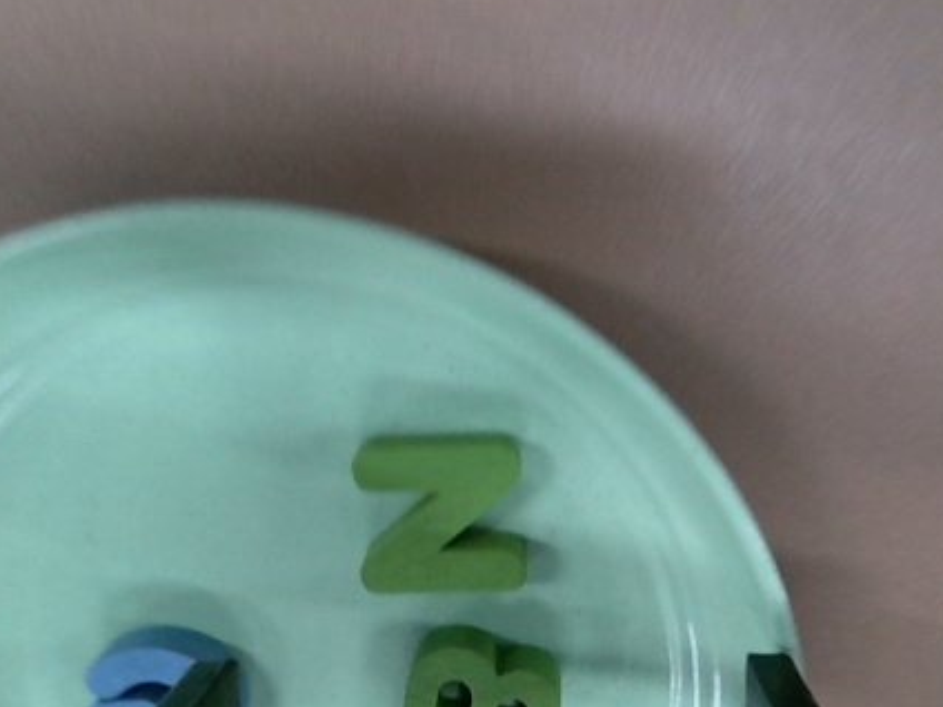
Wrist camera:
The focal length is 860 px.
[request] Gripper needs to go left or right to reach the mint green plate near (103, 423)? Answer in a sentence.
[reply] To reach the mint green plate near (103, 423), the hand has to go left.
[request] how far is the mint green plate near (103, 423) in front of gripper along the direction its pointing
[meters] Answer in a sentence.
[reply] Ignoring sideways offset, the mint green plate near (103, 423) is ahead of the fingertips along the approach axis by 0.006 m.
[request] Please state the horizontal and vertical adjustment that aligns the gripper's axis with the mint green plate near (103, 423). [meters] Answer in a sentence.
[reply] The alignment correction needed for the mint green plate near (103, 423) in the end effector's frame is 0.075 m left and 0.047 m up.
